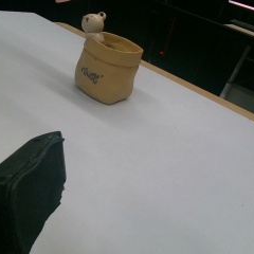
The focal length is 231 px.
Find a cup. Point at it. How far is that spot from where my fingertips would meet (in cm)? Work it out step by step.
Where the fingertips would meet: at (160, 140), depth ≈ 11.2 cm
Cup: at (106, 71), depth ≈ 29.1 cm
Ahead = object depth − fingertip depth = 29.1 − 11.2 = 17.9 cm
Right of the fingertips ≈ -5.4 cm
Down from the fingertips ≈ -7.7 cm
Total distance = √(ahead² + right² + down²) = √(17.9² + (-5.4)² + (-7.7)²) = 20.2 cm
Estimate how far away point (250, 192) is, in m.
0.25
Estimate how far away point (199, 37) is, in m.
1.68
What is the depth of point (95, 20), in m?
0.28
